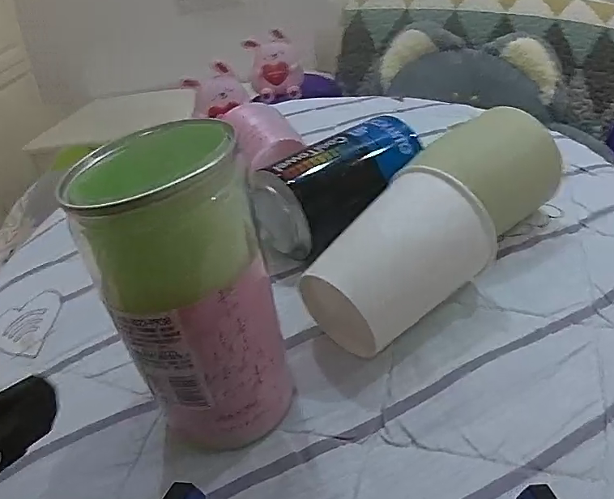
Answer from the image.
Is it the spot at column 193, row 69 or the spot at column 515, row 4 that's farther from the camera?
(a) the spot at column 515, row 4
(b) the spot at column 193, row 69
b
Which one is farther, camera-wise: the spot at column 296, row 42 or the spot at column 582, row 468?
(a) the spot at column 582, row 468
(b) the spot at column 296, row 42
b
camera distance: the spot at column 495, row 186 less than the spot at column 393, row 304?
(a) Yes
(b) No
b
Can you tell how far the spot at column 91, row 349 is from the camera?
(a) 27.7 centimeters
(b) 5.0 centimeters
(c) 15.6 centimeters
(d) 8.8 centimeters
a
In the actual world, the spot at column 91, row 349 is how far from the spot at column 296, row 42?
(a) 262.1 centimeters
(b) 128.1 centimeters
b
